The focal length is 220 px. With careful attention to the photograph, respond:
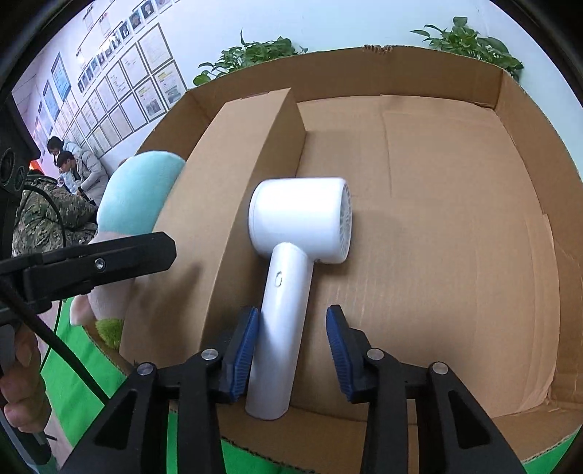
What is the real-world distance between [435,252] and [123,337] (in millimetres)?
214

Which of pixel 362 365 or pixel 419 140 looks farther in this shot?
pixel 419 140

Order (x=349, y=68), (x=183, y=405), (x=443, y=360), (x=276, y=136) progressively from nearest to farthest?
1. (x=183, y=405)
2. (x=443, y=360)
3. (x=276, y=136)
4. (x=349, y=68)

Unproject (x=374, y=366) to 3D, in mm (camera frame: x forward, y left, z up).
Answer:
(69, -30, -41)

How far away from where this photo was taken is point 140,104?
41.34 inches

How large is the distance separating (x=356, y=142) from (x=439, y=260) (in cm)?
13.0

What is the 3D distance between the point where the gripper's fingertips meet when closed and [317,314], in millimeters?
18

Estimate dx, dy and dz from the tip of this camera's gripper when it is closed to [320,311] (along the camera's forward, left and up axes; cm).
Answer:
(0.8, -1.8, -0.1)

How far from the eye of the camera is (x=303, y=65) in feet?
0.631

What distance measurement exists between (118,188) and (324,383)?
7.70 inches

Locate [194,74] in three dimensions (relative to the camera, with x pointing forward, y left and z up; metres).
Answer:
(0.875, 0.544, 1.000)

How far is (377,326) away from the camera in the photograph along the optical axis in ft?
0.401

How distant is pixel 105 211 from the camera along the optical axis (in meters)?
0.120

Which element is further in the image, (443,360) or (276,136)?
(276,136)

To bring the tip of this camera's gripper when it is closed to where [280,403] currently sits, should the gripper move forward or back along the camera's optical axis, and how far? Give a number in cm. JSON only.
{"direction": "back", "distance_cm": 3.1}

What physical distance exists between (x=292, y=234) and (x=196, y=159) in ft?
0.352

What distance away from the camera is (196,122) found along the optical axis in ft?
0.836

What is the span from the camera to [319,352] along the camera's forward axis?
0.127 metres

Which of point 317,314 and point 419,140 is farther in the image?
point 419,140

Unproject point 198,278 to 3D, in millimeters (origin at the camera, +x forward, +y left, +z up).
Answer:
(108, 48, -14)

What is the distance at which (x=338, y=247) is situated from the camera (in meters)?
0.116

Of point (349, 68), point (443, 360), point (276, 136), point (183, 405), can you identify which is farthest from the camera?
point (349, 68)

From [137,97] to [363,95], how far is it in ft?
5.431

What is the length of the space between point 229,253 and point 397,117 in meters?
0.216

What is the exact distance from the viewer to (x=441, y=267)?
12.2 cm

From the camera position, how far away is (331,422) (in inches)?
4.00

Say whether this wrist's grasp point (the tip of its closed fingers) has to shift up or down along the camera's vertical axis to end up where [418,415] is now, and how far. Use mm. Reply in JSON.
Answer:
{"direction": "down", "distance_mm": 25}
